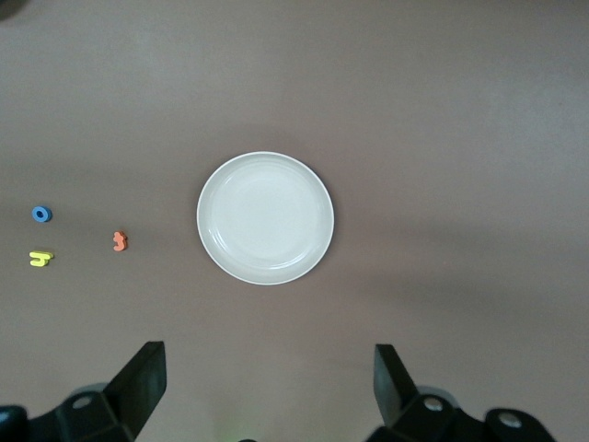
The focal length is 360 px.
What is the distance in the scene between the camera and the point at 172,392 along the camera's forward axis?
63.2cm

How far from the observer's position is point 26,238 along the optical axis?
22.56 inches

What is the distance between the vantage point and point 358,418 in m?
0.621

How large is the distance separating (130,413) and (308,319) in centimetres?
47.5

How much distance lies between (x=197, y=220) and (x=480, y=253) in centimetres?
42.6

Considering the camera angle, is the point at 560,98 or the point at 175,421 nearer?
the point at 560,98

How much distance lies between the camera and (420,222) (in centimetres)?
52.7

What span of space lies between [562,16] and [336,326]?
527 mm

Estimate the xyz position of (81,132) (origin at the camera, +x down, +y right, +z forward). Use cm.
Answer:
(-13.4, -32.0, 52.5)

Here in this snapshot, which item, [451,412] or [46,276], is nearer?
[451,412]

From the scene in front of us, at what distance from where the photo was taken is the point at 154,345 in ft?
0.462

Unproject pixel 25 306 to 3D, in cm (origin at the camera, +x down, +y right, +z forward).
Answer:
(14.4, -46.6, 60.5)

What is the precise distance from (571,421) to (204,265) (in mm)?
664

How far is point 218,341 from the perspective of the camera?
1.966ft

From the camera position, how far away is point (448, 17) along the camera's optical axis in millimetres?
458

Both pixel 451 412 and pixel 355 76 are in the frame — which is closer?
pixel 451 412

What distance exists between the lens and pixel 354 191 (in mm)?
522

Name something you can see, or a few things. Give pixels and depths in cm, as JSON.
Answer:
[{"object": "beige plate", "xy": [265, 219], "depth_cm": 53.5}]
